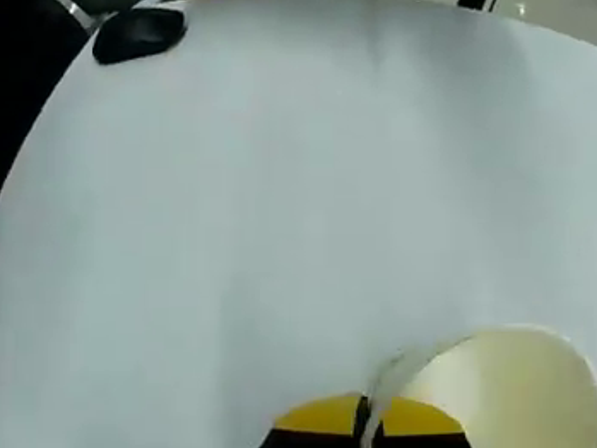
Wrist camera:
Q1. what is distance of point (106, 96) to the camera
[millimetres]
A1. 265

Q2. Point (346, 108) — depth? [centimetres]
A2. 24.4

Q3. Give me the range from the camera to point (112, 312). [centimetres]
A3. 17.8

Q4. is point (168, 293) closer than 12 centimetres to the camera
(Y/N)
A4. N

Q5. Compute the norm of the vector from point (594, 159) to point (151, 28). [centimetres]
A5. 41.9

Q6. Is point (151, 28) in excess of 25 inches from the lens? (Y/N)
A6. N

